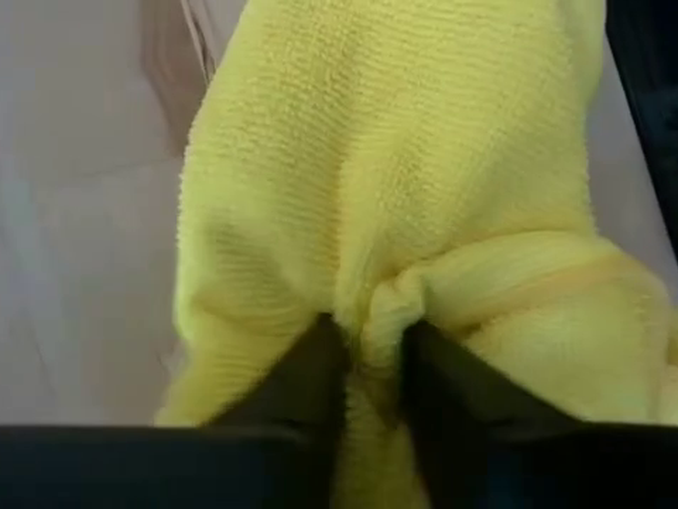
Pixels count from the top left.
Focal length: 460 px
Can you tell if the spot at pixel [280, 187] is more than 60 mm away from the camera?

yes

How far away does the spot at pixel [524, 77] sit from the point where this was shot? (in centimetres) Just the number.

9.6

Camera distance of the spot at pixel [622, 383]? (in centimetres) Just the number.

9.6

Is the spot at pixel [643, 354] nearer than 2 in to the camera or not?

no

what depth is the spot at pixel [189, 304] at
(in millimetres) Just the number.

94

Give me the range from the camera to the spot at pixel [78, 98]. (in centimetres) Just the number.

9.9

